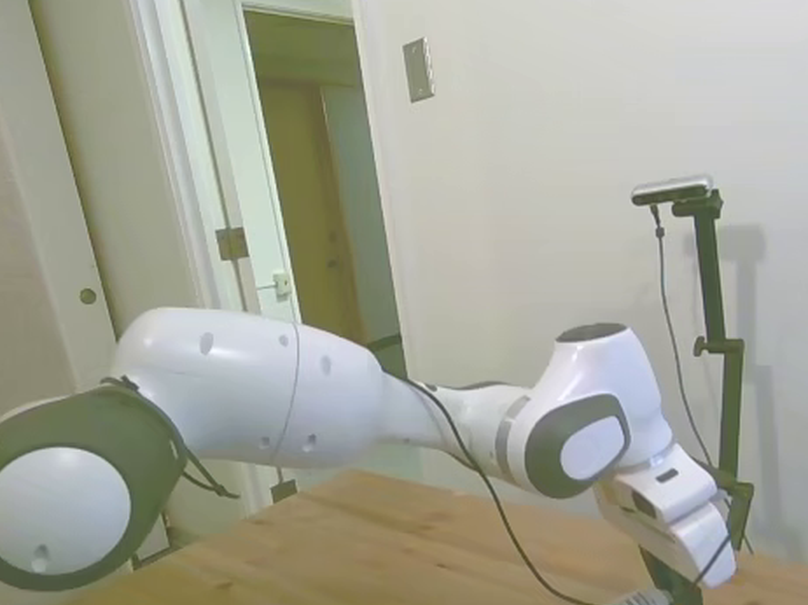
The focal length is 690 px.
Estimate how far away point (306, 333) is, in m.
0.49
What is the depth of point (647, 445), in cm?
64.8
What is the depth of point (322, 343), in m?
0.49
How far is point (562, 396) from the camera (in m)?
0.61
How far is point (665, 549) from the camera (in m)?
0.68
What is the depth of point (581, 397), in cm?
60.5
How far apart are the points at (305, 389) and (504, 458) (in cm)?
22.1
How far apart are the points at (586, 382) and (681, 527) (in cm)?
15.7
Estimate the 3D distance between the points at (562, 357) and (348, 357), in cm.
22.0
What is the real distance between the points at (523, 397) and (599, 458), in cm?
8.7
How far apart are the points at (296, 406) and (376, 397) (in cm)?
6.6
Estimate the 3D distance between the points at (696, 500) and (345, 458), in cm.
32.1
